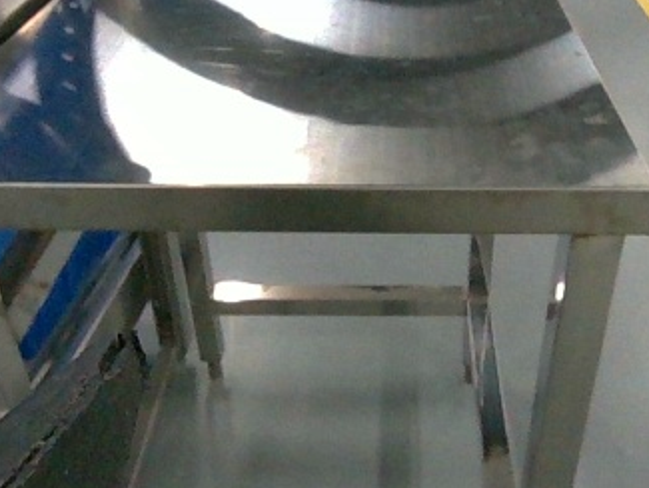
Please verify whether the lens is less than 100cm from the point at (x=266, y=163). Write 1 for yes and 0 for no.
1
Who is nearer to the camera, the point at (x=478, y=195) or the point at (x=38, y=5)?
The point at (x=478, y=195)
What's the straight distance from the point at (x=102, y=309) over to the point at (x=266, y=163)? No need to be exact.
75cm
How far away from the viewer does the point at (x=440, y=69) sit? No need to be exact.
70cm
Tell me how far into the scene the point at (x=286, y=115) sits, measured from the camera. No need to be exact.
63cm
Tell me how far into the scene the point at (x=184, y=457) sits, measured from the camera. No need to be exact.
137cm
